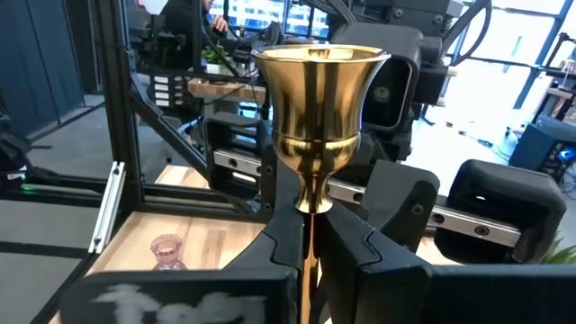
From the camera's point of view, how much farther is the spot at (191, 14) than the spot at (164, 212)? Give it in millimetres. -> 929
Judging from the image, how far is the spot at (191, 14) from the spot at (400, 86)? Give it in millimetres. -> 1620
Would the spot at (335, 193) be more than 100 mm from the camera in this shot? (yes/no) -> yes
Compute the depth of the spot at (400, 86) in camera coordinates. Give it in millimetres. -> 146
